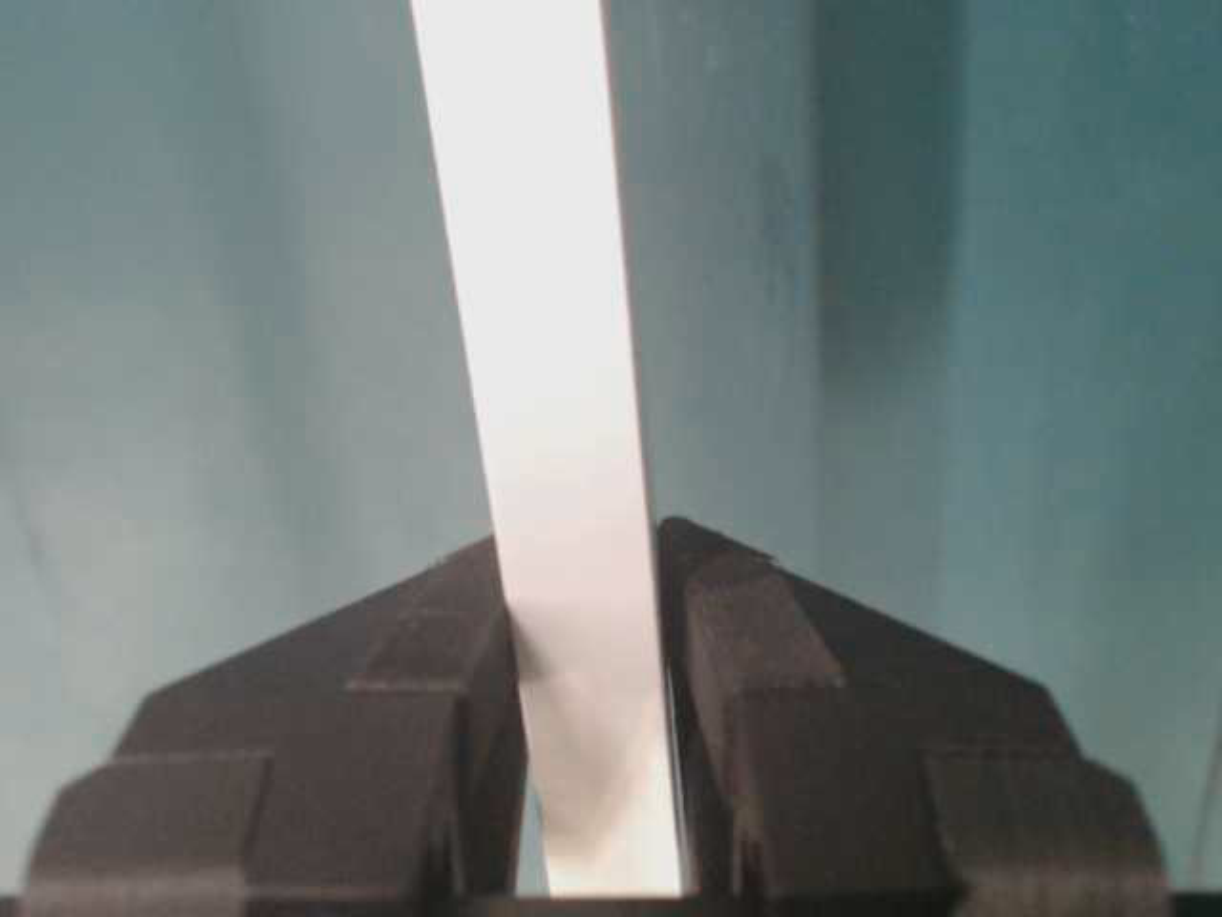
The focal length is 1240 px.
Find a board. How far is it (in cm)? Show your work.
Position in the image: (531, 287)
Edges: (483, 453), (640, 437)
Size in pixels = sqrt((640 - 483)^2 + (453 - 437)^2) = 158 px
Actual size ≈ 1.5 cm
Depth = focal length * actual size / size in pixels = 1240 * 1.5 / 158 = 11.8 cm
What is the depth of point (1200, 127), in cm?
28.2
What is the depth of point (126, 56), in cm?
28.4
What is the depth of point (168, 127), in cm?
29.2
